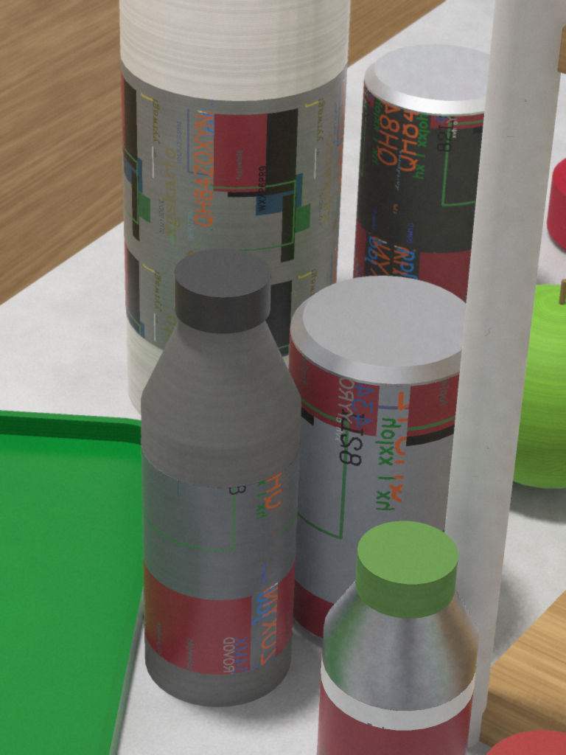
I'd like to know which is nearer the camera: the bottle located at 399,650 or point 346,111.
bottle located at 399,650
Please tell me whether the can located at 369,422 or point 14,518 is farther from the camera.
point 14,518
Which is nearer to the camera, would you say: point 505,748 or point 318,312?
point 505,748
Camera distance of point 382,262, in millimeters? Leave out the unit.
825
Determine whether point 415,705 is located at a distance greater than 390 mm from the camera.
Yes
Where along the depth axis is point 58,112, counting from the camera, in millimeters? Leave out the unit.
1300
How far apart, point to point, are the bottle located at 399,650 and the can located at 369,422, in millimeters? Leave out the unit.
89
